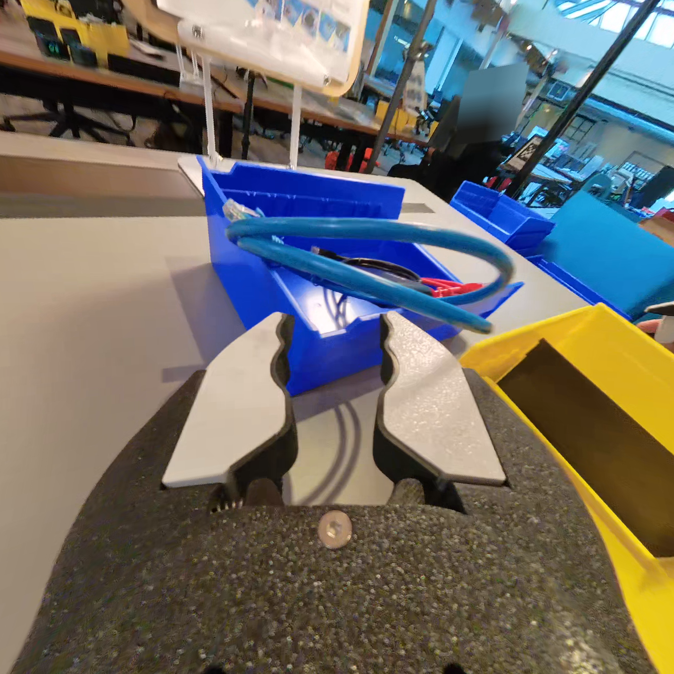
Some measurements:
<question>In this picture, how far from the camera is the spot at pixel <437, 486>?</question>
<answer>6.3 cm.</answer>
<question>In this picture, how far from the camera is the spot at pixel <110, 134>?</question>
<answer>203.3 cm.</answer>
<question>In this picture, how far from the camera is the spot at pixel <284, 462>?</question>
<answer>7.3 cm.</answer>
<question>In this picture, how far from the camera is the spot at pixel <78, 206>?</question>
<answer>30.4 cm.</answer>
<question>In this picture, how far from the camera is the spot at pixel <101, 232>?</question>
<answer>28.9 cm.</answer>
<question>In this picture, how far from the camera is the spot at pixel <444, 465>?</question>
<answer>6.4 cm.</answer>
